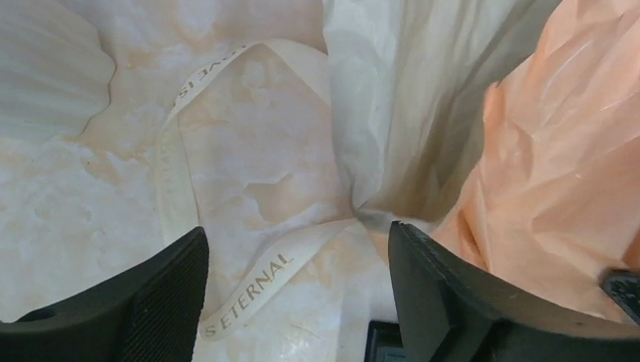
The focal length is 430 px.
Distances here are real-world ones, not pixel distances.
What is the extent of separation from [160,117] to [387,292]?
179 millimetres

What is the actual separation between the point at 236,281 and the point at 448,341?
0.192 m

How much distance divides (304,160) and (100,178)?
0.422ft

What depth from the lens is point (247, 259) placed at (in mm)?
267

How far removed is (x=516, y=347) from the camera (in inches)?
2.56

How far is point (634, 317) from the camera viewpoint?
23.7 cm

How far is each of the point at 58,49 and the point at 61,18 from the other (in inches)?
0.97

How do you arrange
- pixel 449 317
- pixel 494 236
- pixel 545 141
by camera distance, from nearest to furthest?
pixel 449 317 < pixel 545 141 < pixel 494 236

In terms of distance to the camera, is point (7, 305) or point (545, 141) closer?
point (545, 141)

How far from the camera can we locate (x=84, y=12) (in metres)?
0.262

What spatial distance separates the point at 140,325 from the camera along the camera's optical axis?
85mm

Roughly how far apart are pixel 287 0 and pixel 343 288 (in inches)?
7.19

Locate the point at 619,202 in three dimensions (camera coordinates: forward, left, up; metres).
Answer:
(0.246, -0.169, -0.012)

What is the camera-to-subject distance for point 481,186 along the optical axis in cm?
24.2

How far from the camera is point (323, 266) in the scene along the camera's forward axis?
268 millimetres

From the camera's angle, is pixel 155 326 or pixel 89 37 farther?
pixel 89 37

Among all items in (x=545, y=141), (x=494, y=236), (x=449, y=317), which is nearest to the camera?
(x=449, y=317)

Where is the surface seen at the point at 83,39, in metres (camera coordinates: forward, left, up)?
(0.236, 0.134, 0.081)

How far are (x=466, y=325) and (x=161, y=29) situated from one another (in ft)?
0.828

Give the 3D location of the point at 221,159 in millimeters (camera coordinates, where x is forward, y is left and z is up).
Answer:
(266, 61, 14)

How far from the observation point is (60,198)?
263 mm

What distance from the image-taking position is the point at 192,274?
0.407ft

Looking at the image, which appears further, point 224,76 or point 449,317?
point 224,76
